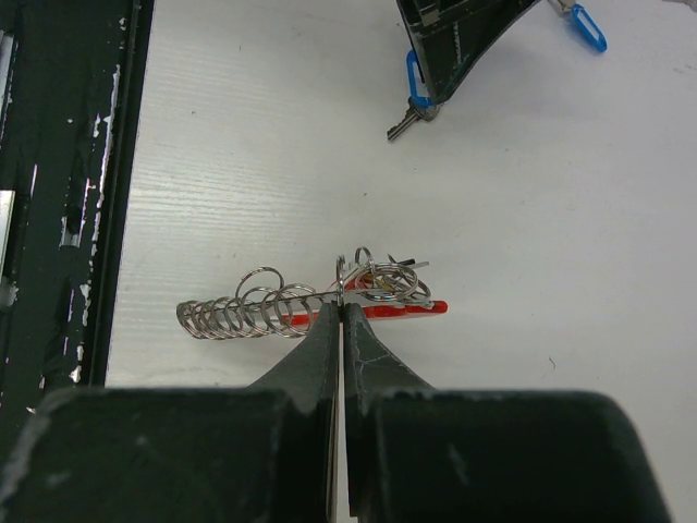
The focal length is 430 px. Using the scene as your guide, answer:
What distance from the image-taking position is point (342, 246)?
0.958 ft

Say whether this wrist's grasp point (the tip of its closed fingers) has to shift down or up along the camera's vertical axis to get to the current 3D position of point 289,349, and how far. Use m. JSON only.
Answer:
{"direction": "down", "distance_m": 0.039}

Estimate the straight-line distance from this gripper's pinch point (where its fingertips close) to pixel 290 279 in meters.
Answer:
0.137

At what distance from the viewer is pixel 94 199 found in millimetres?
261

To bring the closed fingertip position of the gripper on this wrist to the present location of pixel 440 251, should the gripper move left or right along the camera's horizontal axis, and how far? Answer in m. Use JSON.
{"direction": "right", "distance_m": 0.068}

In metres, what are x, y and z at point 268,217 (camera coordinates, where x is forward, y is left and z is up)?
(0.284, 0.053, 0.030)

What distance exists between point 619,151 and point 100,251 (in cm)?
40.0

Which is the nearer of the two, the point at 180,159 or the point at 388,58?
the point at 180,159

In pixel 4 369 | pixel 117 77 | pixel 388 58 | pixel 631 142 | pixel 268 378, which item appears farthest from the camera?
pixel 631 142

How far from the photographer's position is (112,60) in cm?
27.3

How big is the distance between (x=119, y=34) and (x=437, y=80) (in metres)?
0.212

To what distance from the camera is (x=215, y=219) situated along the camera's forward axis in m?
0.276

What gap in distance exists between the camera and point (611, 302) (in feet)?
1.094

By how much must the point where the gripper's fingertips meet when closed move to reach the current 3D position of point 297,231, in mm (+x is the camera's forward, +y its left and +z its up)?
(137, 32, 38)

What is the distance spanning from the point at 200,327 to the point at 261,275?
50 mm

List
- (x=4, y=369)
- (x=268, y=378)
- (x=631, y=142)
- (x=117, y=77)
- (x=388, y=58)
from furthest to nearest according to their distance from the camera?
(x=631, y=142) → (x=388, y=58) → (x=117, y=77) → (x=4, y=369) → (x=268, y=378)

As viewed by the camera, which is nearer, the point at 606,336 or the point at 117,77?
the point at 117,77

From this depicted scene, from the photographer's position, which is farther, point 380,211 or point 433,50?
point 380,211

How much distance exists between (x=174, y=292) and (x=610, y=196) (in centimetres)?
34.2

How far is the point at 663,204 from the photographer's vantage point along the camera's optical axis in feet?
1.171

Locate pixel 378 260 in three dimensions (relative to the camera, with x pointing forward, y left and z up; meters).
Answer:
(0.296, -0.021, 0.001)

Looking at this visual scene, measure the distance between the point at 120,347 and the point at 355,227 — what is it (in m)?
0.167

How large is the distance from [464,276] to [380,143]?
4.48 inches

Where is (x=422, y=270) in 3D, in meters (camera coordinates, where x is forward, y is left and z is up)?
(0.302, -0.052, -0.006)

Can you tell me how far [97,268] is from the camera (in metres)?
0.257

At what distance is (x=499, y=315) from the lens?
1.020 ft

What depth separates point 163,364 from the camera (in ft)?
0.849
